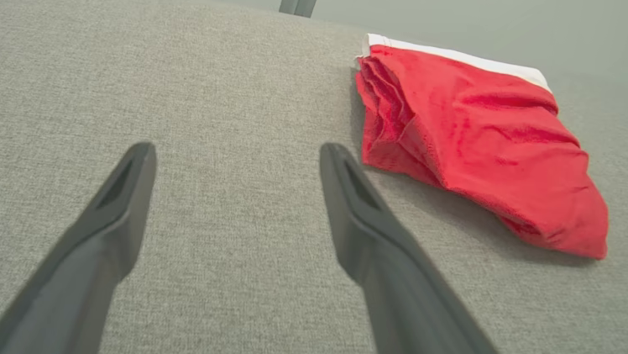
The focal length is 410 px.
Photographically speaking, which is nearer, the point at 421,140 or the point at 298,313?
the point at 298,313

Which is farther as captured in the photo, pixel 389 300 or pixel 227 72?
pixel 227 72

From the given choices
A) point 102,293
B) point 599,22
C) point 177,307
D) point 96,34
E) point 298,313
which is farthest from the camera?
point 599,22

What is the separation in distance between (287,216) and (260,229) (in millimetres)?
18

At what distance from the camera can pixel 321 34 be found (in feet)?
1.416

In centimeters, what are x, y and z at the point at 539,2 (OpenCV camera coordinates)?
(45.3, -35.7, 89.3)

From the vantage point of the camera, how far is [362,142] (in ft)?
0.963

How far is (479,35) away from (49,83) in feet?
2.931

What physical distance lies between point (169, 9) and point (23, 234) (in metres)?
0.279

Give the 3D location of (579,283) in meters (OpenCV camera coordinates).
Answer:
(0.150, 0.060, 0.273)

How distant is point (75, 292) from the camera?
0.206ft

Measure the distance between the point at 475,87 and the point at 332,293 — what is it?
0.199 metres

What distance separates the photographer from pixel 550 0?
2.929 feet

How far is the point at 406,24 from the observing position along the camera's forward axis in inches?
34.26

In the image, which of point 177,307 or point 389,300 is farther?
point 177,307

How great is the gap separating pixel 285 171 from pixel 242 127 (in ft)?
0.143

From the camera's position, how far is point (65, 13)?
304mm

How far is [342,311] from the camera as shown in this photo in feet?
0.676

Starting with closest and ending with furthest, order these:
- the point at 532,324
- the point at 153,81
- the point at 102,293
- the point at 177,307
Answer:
1. the point at 102,293
2. the point at 177,307
3. the point at 532,324
4. the point at 153,81

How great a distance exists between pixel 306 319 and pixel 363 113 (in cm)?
17.5

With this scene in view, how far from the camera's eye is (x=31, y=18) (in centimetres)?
28.4

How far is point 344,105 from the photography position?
32.2 cm

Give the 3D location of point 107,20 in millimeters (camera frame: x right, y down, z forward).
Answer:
(-176, -135, 315)
